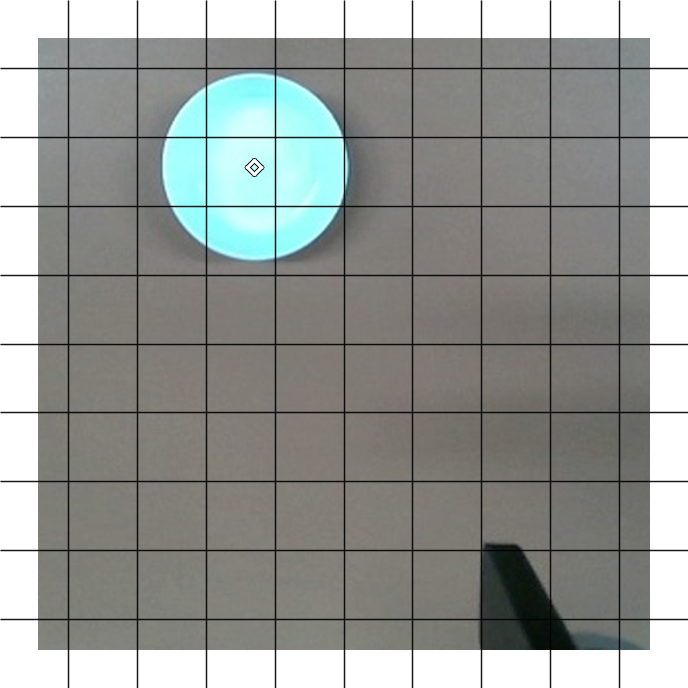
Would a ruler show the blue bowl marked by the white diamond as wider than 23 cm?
nope
